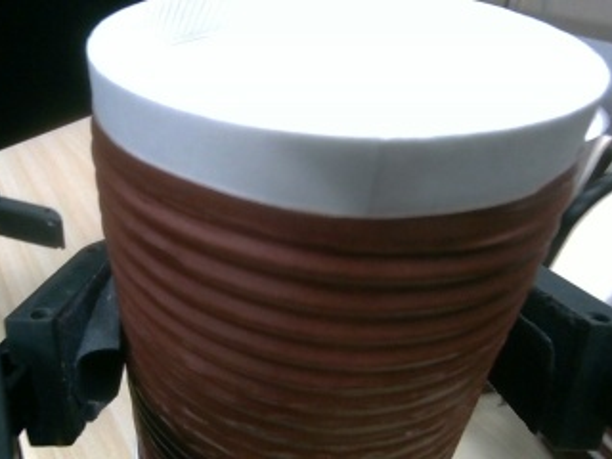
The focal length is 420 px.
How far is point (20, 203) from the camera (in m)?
0.230
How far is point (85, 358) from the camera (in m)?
0.069
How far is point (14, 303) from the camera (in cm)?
30.9
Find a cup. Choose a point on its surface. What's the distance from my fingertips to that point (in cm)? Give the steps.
Where the fingertips would meet: pixel (286, 253), depth: about 11.2 cm
Cup: pixel (339, 140), depth: about 3.7 cm
Ahead = object depth - fingertip depth = 3.7 - 11.2 = -7.5 cm
Right of the fingertips: about -0.1 cm
Down from the fingertips: about -1.4 cm
Total distance = sqrt(ahead^2 + right^2 + down^2) = sqrt((-7.5)^2 + (-0.1)^2 + (-1.4)^2) = 7.6 cm
